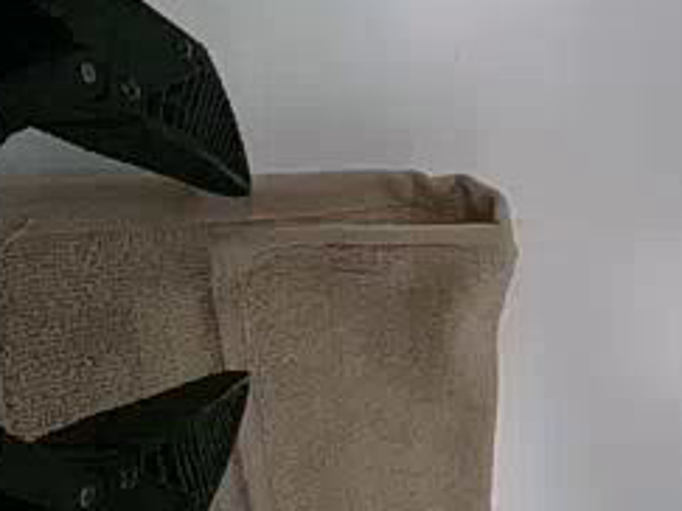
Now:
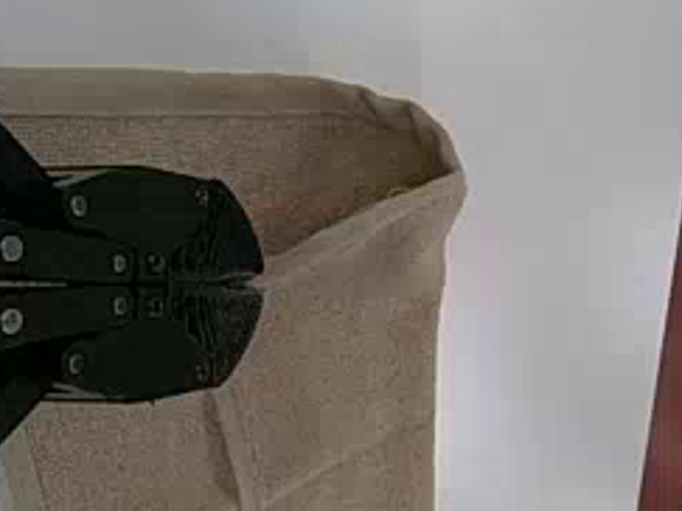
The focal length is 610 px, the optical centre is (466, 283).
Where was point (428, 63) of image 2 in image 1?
[488, 145]
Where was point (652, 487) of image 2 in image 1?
out of view
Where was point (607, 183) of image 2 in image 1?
[666, 261]
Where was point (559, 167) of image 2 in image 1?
[619, 246]
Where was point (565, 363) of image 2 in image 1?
[620, 453]
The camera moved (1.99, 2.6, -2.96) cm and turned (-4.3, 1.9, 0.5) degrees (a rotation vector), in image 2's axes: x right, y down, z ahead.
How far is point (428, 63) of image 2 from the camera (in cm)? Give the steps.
In image 1: (488, 145)
Lens distortion: small
With the camera's turn undone = (488, 145) rotated by (4.3, -1.9, -0.5) degrees = (467, 96)
Disparity in x = 467 - 428 = 39 px
Pixels from centre = 467 - 466 = 1 px
Depth = (focal length · move right - pixels from centre · move ahead) / disparity = (610 · 1.99 - 1 · (-2.96)) / 39 = (1213.9 - (-2.96)) / 39 = 1216.86 / 39 = 31.2 cm
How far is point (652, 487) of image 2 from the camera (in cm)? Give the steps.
In image 1: out of view, so can't triangulate
Estimated depth ≈ 305.1 cm
